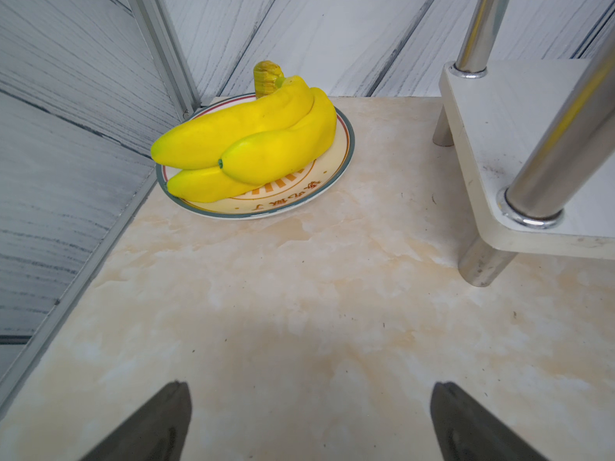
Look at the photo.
To center the plate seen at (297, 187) on the tool axis, the gripper moves 4 mm to the left and 21 mm up.
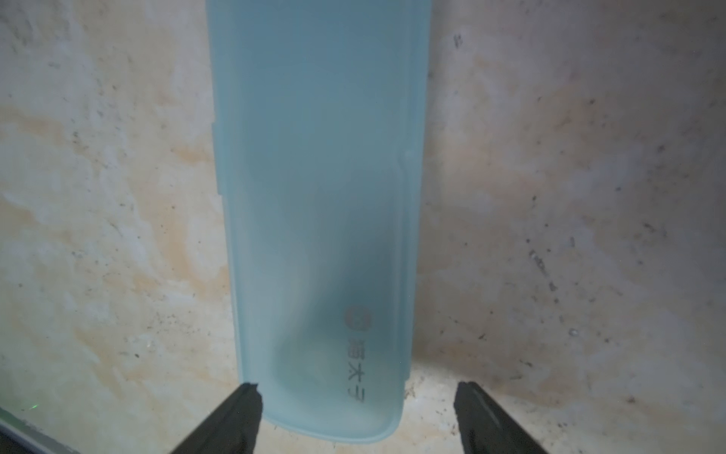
To center the shelved teal case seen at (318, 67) on the tool axis, the gripper moves 15 mm to the left and 99 mm up.
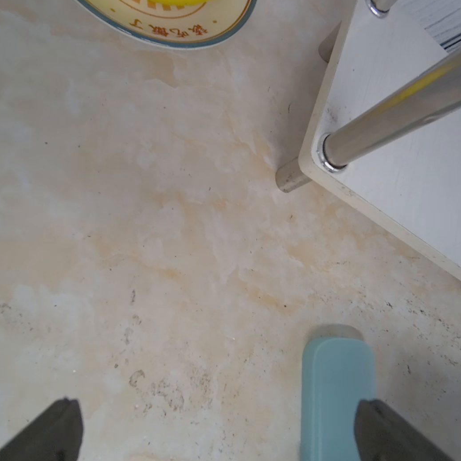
To center the plate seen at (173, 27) on the tool axis, the gripper moves 30 mm to the left and 125 mm up.
